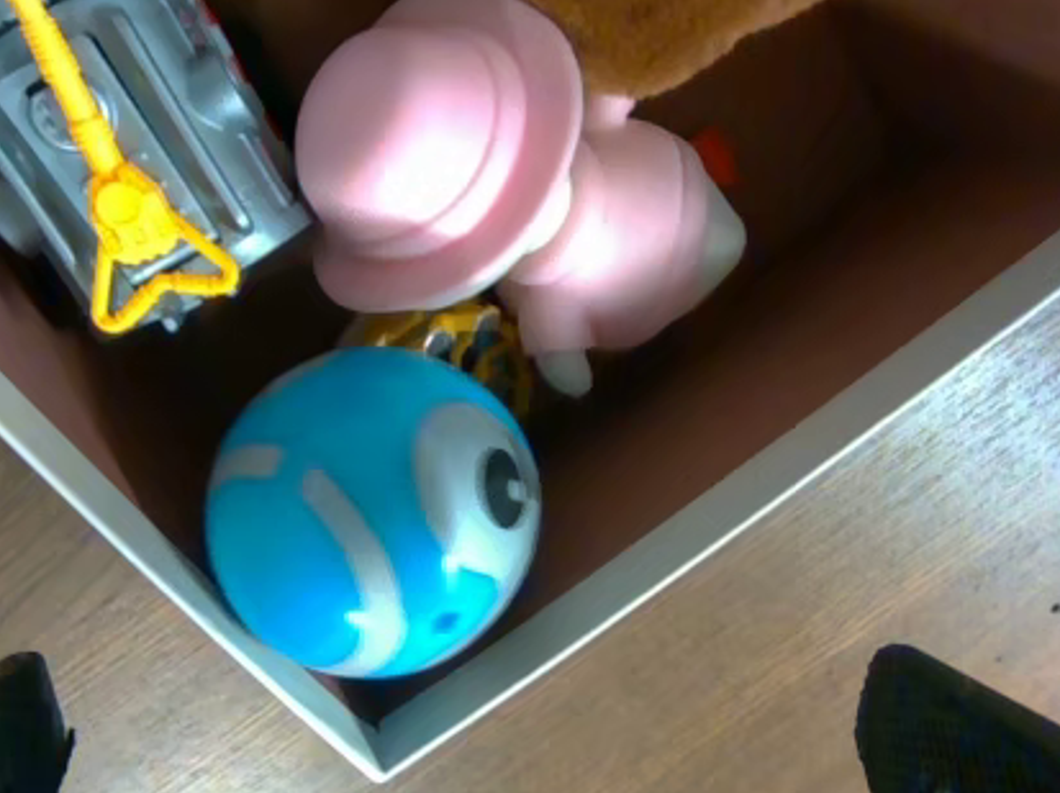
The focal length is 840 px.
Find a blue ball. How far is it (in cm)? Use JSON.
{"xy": [373, 511], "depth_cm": 13.1}
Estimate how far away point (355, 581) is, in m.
0.131
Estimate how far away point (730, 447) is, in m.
0.167
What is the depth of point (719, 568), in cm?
26.6
